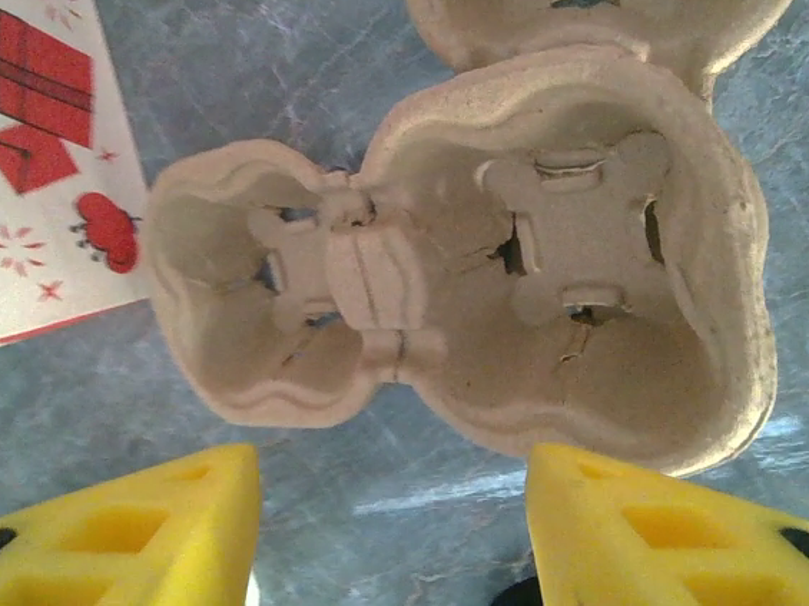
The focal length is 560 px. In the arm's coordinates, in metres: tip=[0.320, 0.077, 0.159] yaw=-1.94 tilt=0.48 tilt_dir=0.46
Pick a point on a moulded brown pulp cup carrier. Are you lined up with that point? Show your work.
Moulded brown pulp cup carrier: pixel (536, 255)
Where the gripper would land: (502, 326)
Error right in the picture ≈ 0.010 m
Error up in the picture ≈ 0.023 m
Picture right, in the arm's axes = (cos(yaw), sin(yaw)) = (cos(-1.94), sin(-1.94)) = (-0.361, -0.933)
Picture up, in the arm's axes = (-sin(yaw), cos(yaw)) = (0.933, -0.361)
Move = error right × picture right + error up × picture up = 0.010 × (-0.361, -0.933) + 0.023 × (0.933, -0.361) = (0.018, -0.018) m
Target = tip + move = (0.320, 0.077) + (0.018, -0.018) = (0.338, 0.059) m
Distance to move = √(0.018² + (-0.018)²) = 0.025 m
Lined up (within 0.02 m)? 0.025 ≥ 0.02, so no
